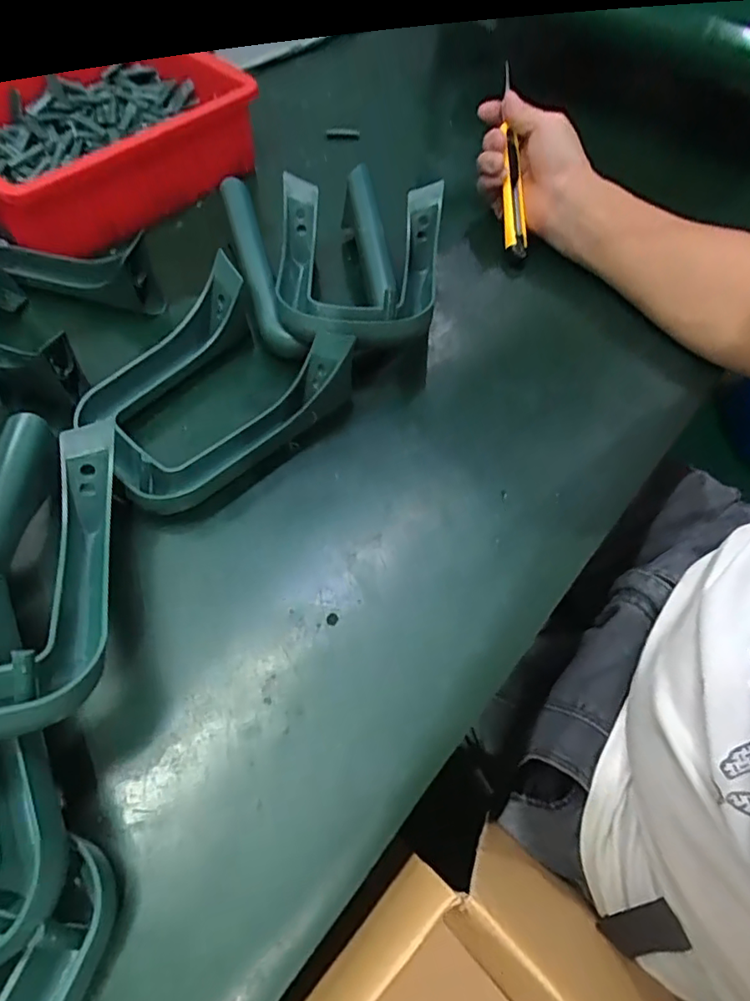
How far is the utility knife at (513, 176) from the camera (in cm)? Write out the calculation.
Edges: (504, 64), (517, 263)
Actual span parallel to the image plane ≈ 17.8 cm
Span in the image = sqrt((517 - 504)^2 + (263 - 64)^2) = 199 px
Focal length ≈ 570 px
Depth = focal length * actual span / span in the image = 570 * 17.8 / 199 = 51.0 cm
